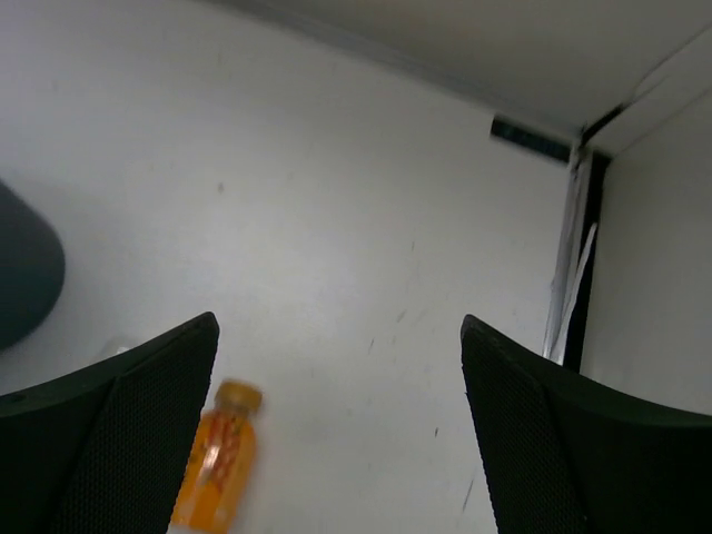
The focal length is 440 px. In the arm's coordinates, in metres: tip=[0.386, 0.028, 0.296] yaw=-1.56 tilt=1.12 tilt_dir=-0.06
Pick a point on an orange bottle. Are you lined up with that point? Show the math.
Orange bottle: at (220, 461)
Spot straight below the gripper: (306, 354)
Offset right in the picture ≈ -0.066 m
Offset up in the picture ≈ -0.084 m
Picture right, in the arm's axes = (cos(yaw), sin(yaw)) = (cos(-1.56), sin(-1.56)) = (0.011, -1.000)
Picture up, in the arm's axes = (-sin(yaw), cos(yaw)) = (1.000, 0.011)
Move = offset right × picture right + offset up × picture up = -0.066 × (0.011, -1.000) + (-0.084) × (1.000, 0.011) = (-0.085, 0.065) m
Target = tip + move = (0.386, 0.028) + (-0.085, 0.065) = (0.301, 0.093) m
Length of the move = √((-0.085)² + 0.065²) = 0.107 m
Lined up (within 0.02 m)? 0.107 ≥ 0.02, so no
